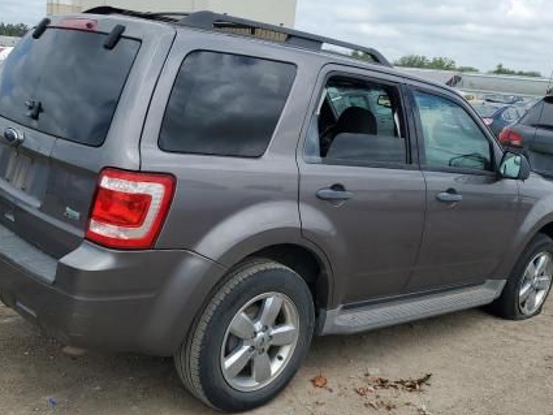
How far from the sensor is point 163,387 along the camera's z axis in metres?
3.56

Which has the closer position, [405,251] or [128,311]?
[128,311]

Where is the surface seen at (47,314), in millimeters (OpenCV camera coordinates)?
(-994, 463, 2869)

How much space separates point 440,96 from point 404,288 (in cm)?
123

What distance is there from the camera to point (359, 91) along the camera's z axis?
149 inches

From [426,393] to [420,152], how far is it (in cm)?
140

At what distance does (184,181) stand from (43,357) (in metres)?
1.61

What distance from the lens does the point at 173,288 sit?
2880 mm

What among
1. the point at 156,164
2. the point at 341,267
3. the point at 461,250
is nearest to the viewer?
the point at 156,164

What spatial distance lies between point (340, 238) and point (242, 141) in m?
0.77

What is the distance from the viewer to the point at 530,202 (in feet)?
16.0

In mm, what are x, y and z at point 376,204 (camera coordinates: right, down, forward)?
(540, -13, 3648)

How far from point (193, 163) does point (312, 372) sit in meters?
1.68

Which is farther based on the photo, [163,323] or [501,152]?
[501,152]

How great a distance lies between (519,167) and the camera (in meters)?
4.54

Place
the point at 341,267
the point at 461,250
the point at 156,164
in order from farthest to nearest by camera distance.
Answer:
the point at 461,250 > the point at 341,267 > the point at 156,164

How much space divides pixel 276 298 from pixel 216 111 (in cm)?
96

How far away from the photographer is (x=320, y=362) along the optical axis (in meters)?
4.11

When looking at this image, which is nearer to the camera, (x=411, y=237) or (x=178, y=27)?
(x=178, y=27)

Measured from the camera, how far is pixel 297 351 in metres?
3.48

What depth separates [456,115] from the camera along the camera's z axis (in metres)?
4.43

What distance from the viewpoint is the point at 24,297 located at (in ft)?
9.83

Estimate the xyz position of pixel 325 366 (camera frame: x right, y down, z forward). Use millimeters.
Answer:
(300, 966, 4066)
